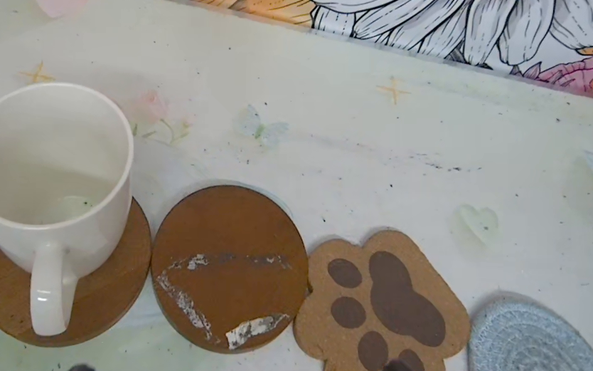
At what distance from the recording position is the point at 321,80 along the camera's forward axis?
457mm

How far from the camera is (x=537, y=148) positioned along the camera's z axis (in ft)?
1.603

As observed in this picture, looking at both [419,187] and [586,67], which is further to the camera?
[586,67]

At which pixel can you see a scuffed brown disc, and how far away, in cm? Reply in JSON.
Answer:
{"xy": [230, 265], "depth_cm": 33.4}

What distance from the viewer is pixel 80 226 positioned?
8.61 inches

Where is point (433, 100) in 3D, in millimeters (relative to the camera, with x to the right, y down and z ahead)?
(131, -82, 486)

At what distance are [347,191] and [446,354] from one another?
12.8 cm

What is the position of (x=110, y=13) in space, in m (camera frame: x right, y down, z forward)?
(-0.180, -0.155, 0.428)

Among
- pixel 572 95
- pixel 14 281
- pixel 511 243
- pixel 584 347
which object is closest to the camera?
pixel 14 281

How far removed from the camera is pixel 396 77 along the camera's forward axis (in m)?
0.487

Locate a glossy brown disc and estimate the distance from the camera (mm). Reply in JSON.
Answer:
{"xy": [107, 293], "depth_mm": 303}

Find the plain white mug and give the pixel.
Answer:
[48, 166]

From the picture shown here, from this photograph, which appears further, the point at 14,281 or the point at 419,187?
the point at 419,187

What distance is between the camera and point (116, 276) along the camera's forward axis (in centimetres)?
30.9

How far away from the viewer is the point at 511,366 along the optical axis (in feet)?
1.198

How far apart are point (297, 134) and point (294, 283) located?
12.9cm

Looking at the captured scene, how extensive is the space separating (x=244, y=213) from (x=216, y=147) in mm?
65

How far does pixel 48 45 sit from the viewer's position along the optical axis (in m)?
0.391

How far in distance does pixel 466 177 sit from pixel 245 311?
23.6cm

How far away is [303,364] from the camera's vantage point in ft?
1.083
